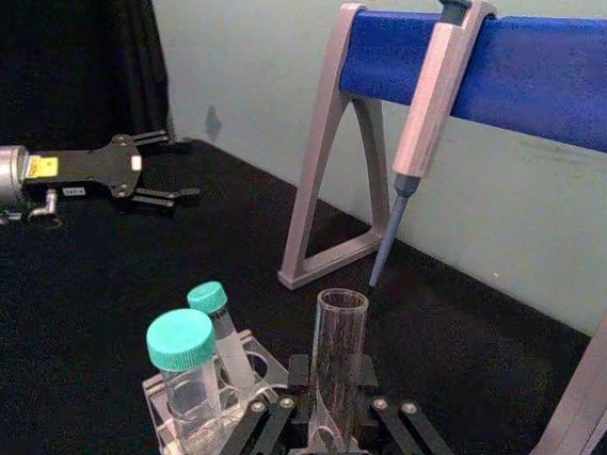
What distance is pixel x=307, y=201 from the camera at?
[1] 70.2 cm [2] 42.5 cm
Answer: 2
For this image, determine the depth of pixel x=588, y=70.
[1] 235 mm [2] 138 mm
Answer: 1
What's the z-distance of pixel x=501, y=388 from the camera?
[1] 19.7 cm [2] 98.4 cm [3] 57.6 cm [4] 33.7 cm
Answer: 4
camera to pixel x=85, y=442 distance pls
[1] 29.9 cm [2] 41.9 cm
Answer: 1
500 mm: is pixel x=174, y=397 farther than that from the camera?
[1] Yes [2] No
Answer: 2
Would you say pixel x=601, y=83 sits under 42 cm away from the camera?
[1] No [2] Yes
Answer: 2
